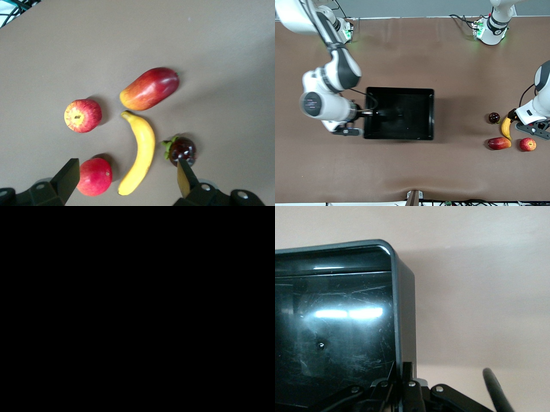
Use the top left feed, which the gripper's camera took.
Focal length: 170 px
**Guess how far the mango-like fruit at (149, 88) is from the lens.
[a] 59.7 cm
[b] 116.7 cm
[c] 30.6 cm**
c

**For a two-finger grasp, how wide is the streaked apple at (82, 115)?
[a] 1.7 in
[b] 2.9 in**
b

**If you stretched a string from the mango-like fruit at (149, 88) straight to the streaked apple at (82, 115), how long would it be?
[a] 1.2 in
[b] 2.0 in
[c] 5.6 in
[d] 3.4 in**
c

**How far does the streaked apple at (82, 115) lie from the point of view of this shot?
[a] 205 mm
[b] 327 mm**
b

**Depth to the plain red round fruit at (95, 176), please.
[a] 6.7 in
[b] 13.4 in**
b

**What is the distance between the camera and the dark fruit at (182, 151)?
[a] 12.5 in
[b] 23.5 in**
a

